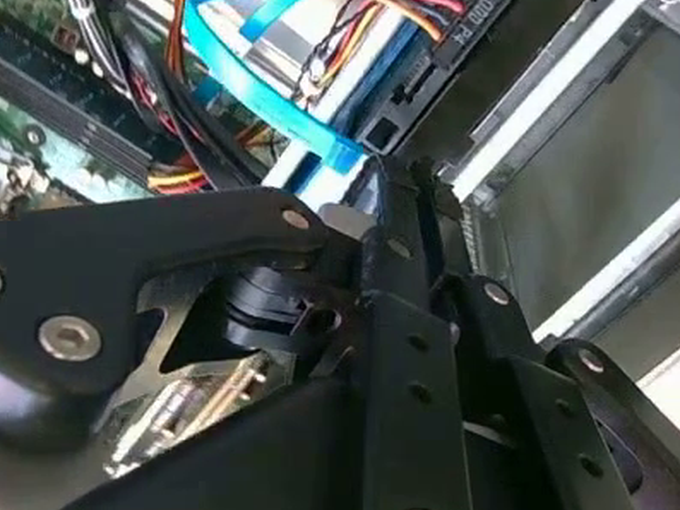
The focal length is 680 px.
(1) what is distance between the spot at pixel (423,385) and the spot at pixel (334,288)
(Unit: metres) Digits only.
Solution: 0.033
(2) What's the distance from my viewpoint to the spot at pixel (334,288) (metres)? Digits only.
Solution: 0.112
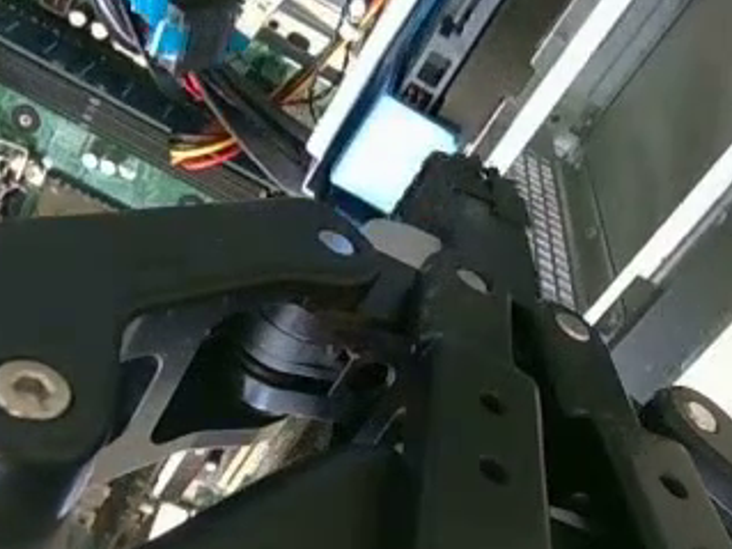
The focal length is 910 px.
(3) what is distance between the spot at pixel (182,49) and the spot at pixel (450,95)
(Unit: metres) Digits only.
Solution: 0.064
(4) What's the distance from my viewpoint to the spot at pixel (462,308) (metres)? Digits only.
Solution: 0.120
